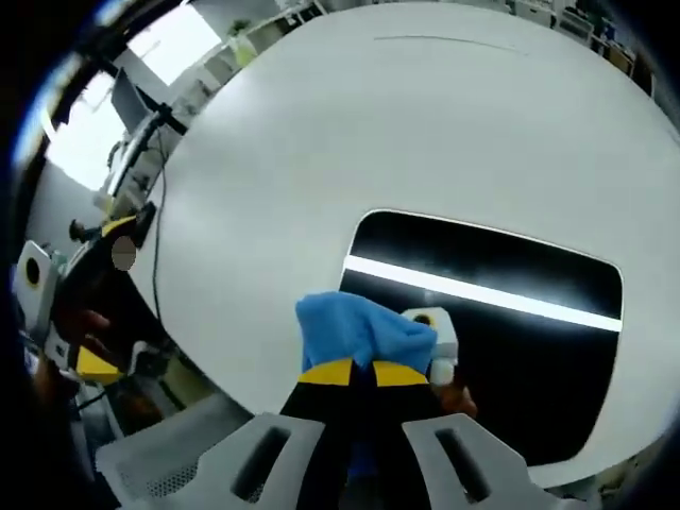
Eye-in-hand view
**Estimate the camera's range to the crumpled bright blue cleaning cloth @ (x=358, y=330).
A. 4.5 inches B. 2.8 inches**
A.

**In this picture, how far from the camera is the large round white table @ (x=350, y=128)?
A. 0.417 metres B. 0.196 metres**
B.

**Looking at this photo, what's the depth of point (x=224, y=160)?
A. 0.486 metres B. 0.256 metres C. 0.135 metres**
B.

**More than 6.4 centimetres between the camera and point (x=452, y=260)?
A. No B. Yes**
B.

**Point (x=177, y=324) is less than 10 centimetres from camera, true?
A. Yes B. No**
B.

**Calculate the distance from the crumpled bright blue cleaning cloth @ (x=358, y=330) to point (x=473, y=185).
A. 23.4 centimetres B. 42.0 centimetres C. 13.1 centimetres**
C.

